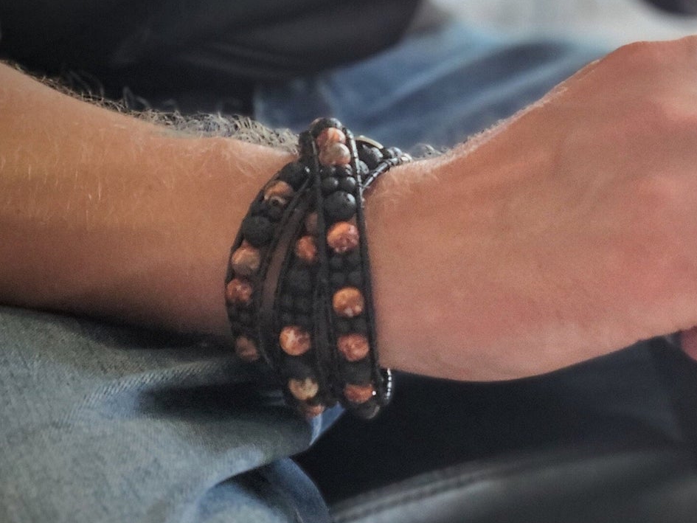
How far off is the beaded wrap bracelet from whoever took this picture? I need it in cm.
=> It's about 32.6 cm away.
Please estimate the real-world length of the beaded wrap bracelet, taking its longest visible dimension. I need it in cm.
=> I'd say 6.6 cm.
